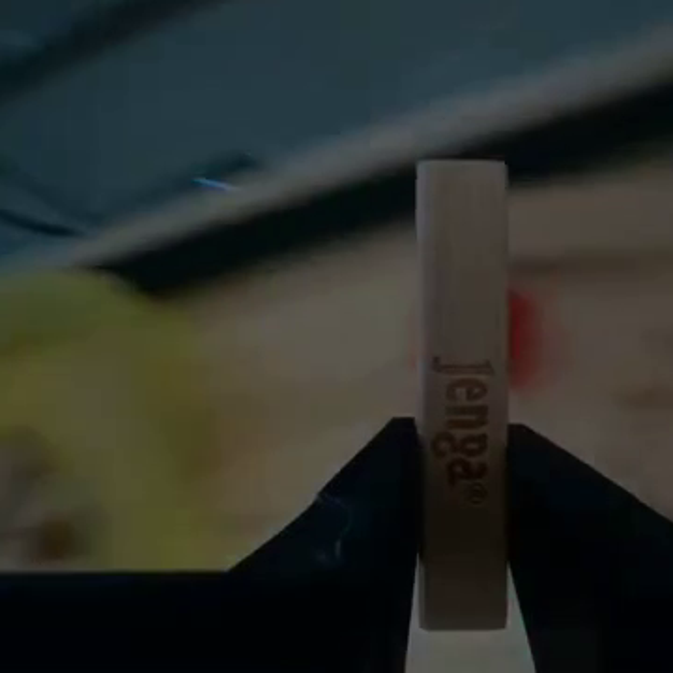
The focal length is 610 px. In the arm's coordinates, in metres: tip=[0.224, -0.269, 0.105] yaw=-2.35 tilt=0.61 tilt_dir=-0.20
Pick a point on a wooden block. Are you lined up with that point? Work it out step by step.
Wooden block: pixel (462, 376)
Spot straight below the gripper: (464, 442)
Error right in the picture ≈ 0.004 m
Error up in the picture ≈ 0.011 m
Picture right, in the arm's axes = (cos(yaw), sin(yaw)) = (cos(-2.35), sin(-2.35)) = (-0.703, -0.711)
Picture up, in the arm's axes = (-sin(yaw), cos(yaw)) = (0.711, -0.703)
Move = error right × picture right + error up × picture up = 0.004 × (-0.703, -0.711) + 0.011 × (0.711, -0.703) = (0.005, -0.011) m
Goal = tip + move = (0.224, -0.269) + (0.005, -0.011) = (0.229, -0.280) m
Distance to move = √(0.005² + (-0.011)²) = 0.012 m
Lined up (within 0.02 m)? 0.012 < 0.02, so yes
